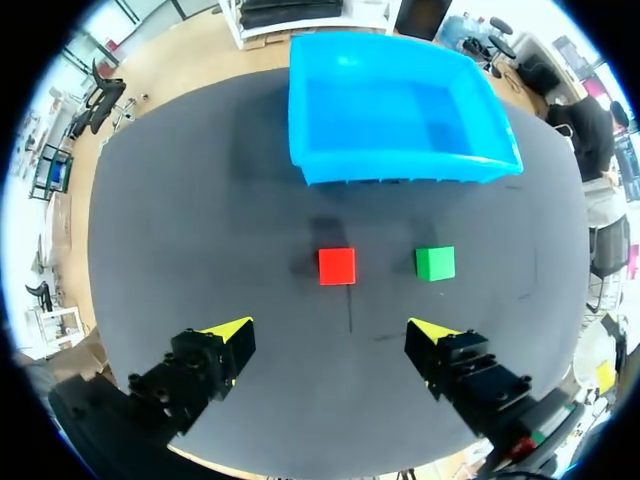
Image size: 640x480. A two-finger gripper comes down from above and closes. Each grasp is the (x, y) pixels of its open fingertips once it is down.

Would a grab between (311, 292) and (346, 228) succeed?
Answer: Yes

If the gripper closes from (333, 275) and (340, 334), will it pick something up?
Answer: No

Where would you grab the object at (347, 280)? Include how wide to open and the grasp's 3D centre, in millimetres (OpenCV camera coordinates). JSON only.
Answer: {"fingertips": [[308, 265], [362, 264]], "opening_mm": 50, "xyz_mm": [5, 19, 192]}

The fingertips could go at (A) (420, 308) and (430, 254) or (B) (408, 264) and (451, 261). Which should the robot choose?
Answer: B

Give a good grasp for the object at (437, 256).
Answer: [[411, 282], [449, 245]]

